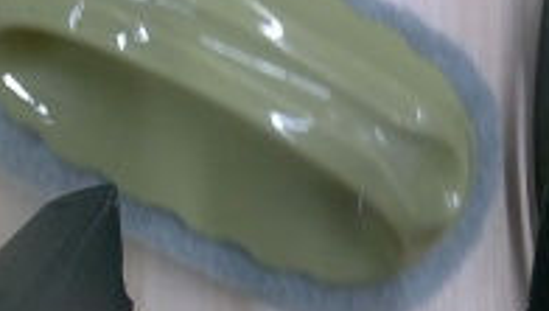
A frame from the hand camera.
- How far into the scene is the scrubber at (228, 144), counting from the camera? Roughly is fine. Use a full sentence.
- The camera is separated from the scrubber at (228, 144) by 138 mm.
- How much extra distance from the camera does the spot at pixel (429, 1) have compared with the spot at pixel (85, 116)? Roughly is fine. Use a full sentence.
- The spot at pixel (429, 1) sits deeper in the scene than the spot at pixel (85, 116), by 34 mm.
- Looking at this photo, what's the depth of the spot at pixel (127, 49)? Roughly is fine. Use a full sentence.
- The z-distance from the camera to the spot at pixel (127, 49) is 131 mm.
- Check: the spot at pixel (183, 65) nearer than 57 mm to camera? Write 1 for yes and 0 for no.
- 0
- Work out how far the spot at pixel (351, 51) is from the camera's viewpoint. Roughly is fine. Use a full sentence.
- Seen from the camera, the spot at pixel (351, 51) lies at a depth of 129 mm.
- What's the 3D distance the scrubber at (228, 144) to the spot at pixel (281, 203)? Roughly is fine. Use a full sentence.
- Measured in 3D, the distance from the scrubber at (228, 144) to the spot at pixel (281, 203) is 19 mm.
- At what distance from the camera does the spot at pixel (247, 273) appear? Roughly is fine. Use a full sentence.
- The spot at pixel (247, 273) is at a depth of 164 mm.
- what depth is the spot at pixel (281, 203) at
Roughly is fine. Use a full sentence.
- From where the picture was taken, the spot at pixel (281, 203) is about 142 mm away.
